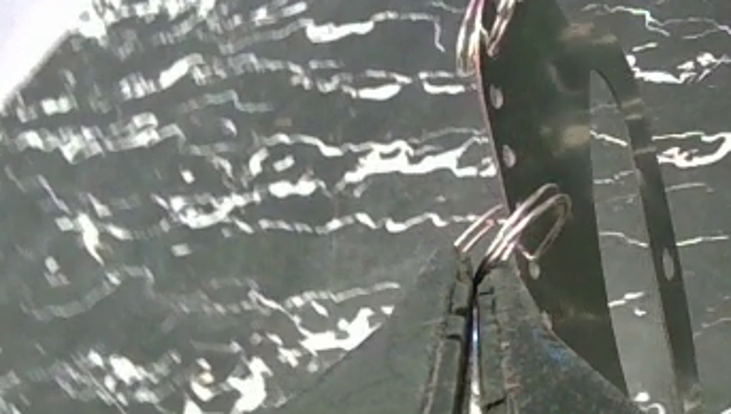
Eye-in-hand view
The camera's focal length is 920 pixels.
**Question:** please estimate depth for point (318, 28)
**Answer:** around 58.5 cm

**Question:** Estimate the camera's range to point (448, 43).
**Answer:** around 50.5 cm

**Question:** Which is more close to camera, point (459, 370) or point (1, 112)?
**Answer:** point (459, 370)

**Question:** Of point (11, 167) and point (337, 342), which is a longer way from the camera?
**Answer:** point (11, 167)

